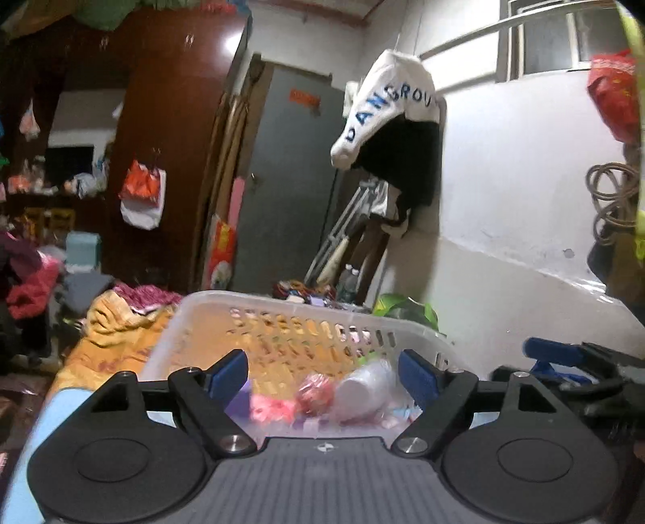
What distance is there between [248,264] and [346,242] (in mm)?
1084

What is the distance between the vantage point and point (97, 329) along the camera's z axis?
0.775 m

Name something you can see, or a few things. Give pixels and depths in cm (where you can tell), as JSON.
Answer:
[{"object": "clear plastic basket", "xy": [281, 306]}, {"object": "brown wardrobe", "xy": [169, 141], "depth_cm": 175.4}, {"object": "white wrapped roll", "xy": [363, 391]}]

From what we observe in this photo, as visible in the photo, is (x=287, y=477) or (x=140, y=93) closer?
(x=287, y=477)

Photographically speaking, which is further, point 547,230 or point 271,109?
point 271,109

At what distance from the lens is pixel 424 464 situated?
0.053m

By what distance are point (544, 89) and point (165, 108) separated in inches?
87.13

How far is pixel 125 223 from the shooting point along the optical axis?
71.96 inches

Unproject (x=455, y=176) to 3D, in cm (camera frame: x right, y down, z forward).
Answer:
(53.1, -43.8, 106.3)

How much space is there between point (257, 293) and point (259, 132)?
1.376 metres

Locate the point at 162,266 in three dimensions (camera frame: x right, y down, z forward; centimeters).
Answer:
(-119.0, -14.6, 200.6)

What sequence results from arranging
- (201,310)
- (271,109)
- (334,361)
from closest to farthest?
(201,310) < (334,361) < (271,109)

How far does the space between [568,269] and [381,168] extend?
770 mm

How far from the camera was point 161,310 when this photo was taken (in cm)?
93.6

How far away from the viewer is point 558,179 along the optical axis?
61.5 centimetres

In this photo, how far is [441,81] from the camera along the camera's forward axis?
1128 mm

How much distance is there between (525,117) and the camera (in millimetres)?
707

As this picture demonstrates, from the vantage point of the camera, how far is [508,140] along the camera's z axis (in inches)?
31.23
